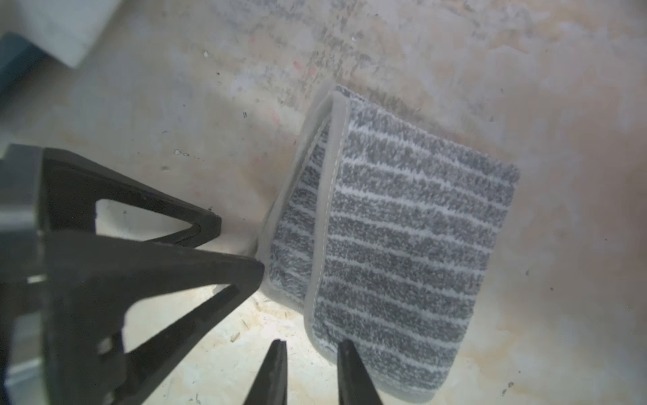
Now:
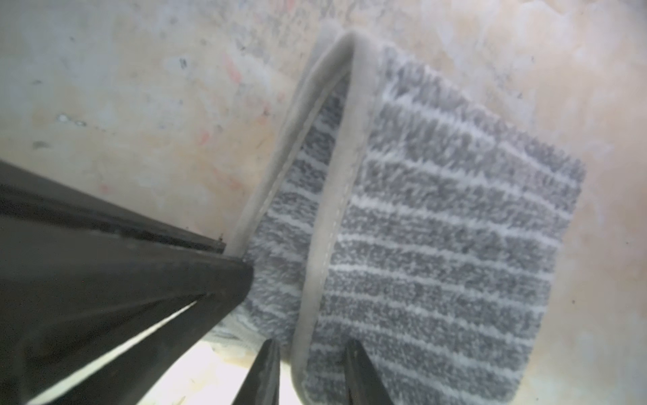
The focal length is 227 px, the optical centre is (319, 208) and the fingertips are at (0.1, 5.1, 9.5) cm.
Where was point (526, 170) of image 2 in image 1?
[457, 172]
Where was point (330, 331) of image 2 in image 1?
[331, 288]
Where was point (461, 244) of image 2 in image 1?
[418, 221]
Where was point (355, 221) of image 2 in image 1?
[340, 202]
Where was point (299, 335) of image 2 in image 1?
[310, 291]
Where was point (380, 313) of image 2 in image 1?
[367, 277]
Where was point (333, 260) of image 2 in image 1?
[329, 231]
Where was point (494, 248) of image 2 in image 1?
[442, 224]
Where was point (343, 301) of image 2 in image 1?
[340, 265]
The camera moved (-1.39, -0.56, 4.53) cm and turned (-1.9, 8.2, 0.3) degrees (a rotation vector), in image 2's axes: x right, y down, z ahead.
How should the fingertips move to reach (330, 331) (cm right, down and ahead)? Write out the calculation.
In image 1: (331, 288)
Lens distortion: small
Without the rotation = (331, 288) rotated by (1.9, -8.2, -0.3) degrees = (299, 280)
Parallax in y = 280 - 331 = -51 px
Pixels from centre = 280 - 208 = 72 px
Depth = (focal length * move down - pixels from centre * move ahead) / parallax = (227 * (-0.56) - 72 * 4.53) / (-51) = (-127.12 - 326.16) / (-51) = -453.28 / (-51) = 8.9 cm
Right of the camera: about 0.4 cm
Down from the camera: about 4.5 cm
Offset = (right, down, depth) - fingertips = (0.4, 4.5, 8.9) - (0.1, 5.1, 9.5) = (0.3, -0.6, -0.6) cm
If I closed now, would that point be between the fingertips? yes
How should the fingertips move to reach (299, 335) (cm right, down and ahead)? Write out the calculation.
In image 1: (310, 291)
Lens distortion: small
Without the rotation = (310, 291) rotated by (1.9, -8.2, -0.3) degrees = (278, 284)
Parallax in y = 284 - 335 = -51 px
Pixels from centre = 284 - 208 = 76 px
Depth = (focal length * move down - pixels from centre * move ahead) / parallax = (227 * (-0.56) - 76 * 4.53) / (-51) = (-127.12 - 344.28) / (-51) = -471.4 / (-51) = 9.2 cm
Right of the camera: about -0.8 cm
Down from the camera: about 4.9 cm
Offset = (right, down, depth) - fingertips = (-0.8, 4.9, 9.2) - (0.1, 5.1, 9.5) = (-0.9, -0.2, -0.3) cm
If I closed now, would that point be between the fingertips? yes
